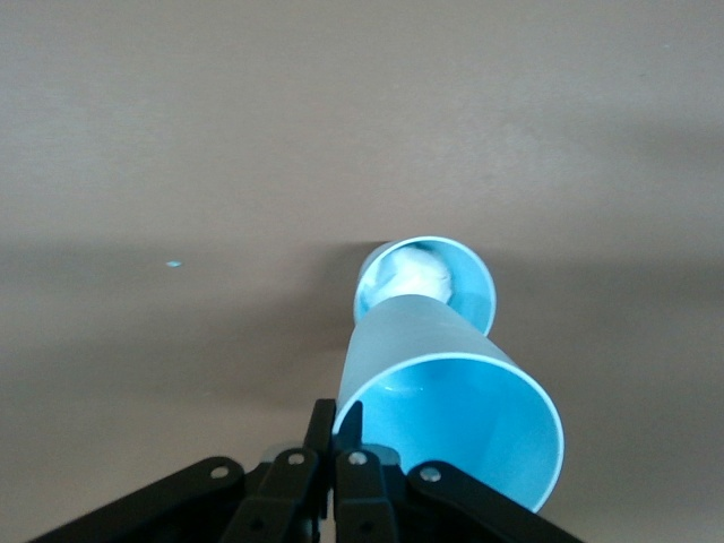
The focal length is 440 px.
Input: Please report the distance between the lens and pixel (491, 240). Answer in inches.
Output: 12.4 inches
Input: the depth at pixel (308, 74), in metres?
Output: 0.283 metres
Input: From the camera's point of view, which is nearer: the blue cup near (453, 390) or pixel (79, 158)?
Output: The blue cup near (453, 390)
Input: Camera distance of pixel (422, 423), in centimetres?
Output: 20.6 centimetres
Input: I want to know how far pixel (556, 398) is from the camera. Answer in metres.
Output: 0.345 metres
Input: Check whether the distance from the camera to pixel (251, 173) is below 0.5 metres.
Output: Yes
